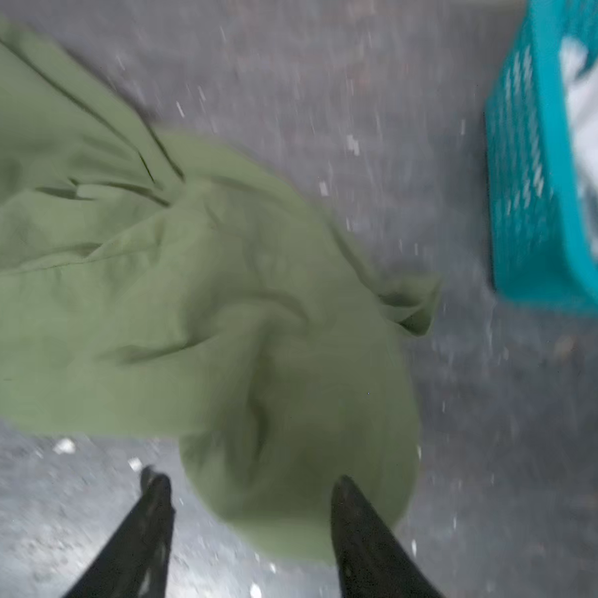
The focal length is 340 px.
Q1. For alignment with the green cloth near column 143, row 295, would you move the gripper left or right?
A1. From what I can see, left.

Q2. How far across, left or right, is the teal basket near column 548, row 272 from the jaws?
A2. My estimate is 18.7 centimeters to the right.

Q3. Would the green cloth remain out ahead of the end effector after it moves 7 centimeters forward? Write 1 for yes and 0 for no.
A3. 1

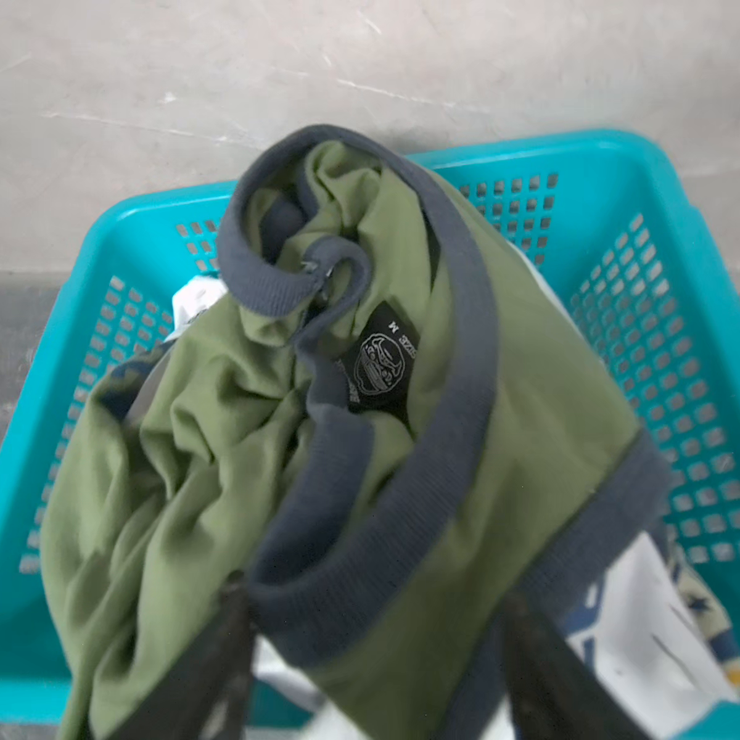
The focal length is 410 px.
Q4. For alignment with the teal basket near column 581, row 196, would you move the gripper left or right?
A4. From what I can see, right.

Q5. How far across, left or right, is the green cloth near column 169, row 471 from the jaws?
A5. My estimate is 8.1 centimeters to the left.

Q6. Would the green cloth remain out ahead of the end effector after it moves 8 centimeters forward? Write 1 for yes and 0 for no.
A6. 0

